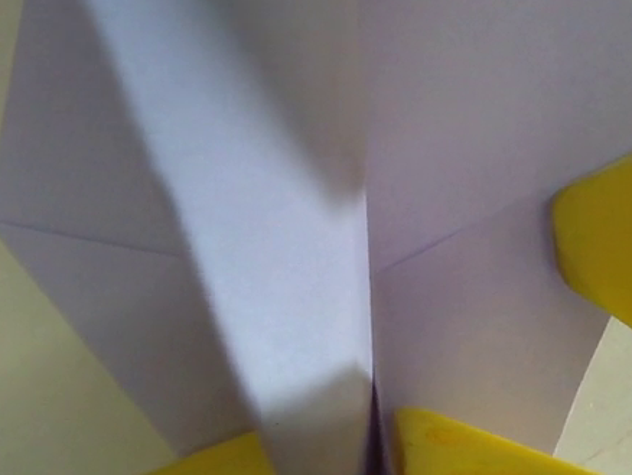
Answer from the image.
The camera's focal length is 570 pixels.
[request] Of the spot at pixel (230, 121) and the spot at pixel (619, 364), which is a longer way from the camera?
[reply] spot at pixel (619, 364)
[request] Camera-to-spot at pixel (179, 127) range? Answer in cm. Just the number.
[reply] 8.1
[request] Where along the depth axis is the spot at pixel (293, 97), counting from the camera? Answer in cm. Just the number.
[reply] 8.3
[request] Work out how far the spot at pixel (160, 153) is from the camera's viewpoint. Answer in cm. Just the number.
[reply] 8.1
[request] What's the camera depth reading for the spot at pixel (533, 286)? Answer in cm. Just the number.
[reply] 9.7
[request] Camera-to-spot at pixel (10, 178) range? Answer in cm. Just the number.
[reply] 7.8
